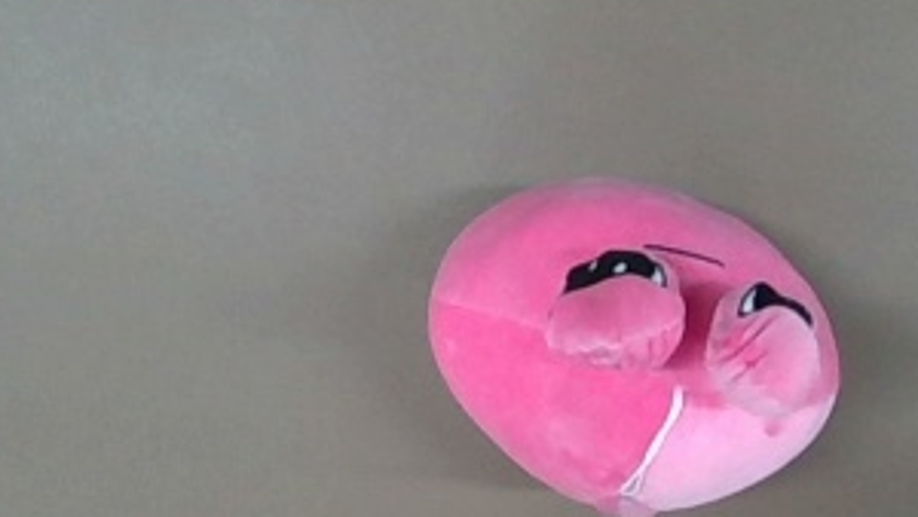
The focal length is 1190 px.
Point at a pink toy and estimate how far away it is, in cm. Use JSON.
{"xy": [625, 338], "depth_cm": 43.1}
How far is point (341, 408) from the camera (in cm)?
63.5
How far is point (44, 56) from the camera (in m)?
0.622
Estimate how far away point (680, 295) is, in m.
0.448
